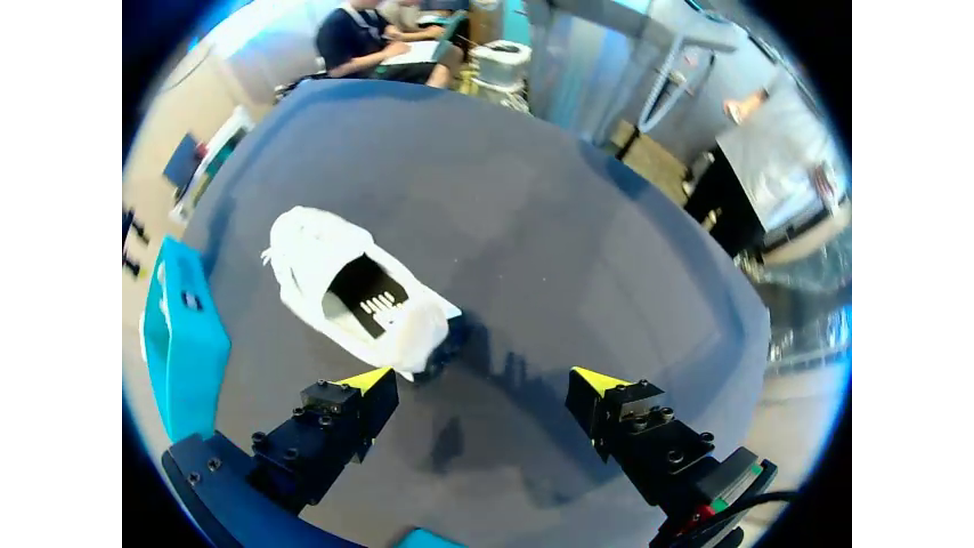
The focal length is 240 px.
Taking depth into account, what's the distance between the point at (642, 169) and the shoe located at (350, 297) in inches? The distance of the point at (642, 169) from the shoe located at (350, 297) is about 74 inches.
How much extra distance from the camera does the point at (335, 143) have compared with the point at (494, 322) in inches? Compared with the point at (494, 322), the point at (335, 143) is farther from the lens by 3 inches.
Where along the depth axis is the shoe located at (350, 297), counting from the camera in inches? Along the camera's viewing axis, the shoe located at (350, 297) is 9 inches out.
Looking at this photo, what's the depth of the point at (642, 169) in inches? The point at (642, 169) lies at roughly 53 inches from the camera.
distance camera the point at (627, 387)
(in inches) The distance between the camera and the point at (627, 387) comes out to 3 inches.
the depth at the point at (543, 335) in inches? The image puts the point at (543, 335) at a depth of 10 inches.
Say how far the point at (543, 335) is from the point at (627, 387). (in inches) The Euclidean distance from the point at (543, 335) to the point at (627, 387) measures 7 inches.
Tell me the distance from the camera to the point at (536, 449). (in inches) The camera is separated from the point at (536, 449) by 9 inches.
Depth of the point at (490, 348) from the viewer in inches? The point at (490, 348) sits 10 inches from the camera.
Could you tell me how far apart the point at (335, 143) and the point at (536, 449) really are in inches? The direct distance between the point at (335, 143) and the point at (536, 449) works out to 23 inches.
